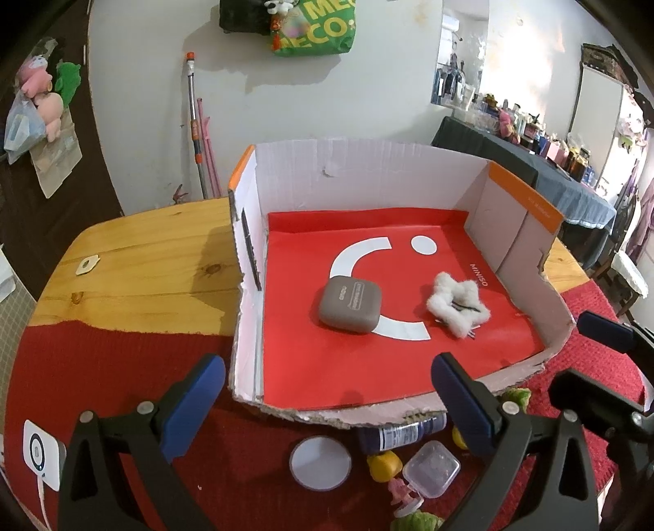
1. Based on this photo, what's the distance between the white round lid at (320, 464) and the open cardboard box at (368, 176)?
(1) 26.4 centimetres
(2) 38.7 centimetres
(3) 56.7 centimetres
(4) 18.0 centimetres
1
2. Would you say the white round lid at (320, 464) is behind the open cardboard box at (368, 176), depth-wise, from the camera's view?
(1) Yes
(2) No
2
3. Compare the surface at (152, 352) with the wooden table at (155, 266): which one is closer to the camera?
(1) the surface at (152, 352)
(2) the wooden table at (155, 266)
1
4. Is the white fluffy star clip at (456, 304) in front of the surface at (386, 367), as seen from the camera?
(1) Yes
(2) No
2
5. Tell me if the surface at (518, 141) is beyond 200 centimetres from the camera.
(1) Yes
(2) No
2
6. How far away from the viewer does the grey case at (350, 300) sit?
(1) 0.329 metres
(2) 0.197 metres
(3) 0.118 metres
2
